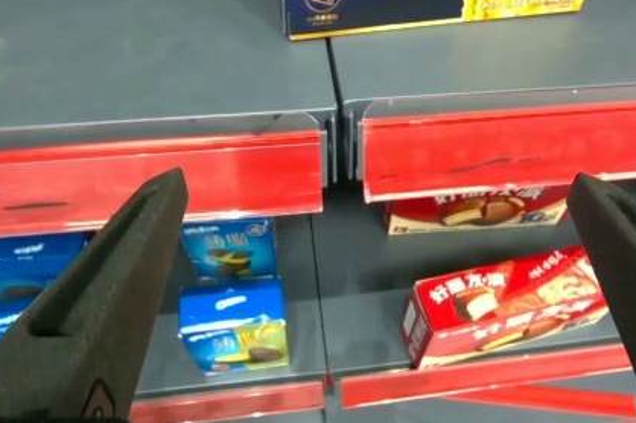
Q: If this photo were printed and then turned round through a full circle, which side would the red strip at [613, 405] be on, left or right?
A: Right.
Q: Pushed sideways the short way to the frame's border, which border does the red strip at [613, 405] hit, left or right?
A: Right.
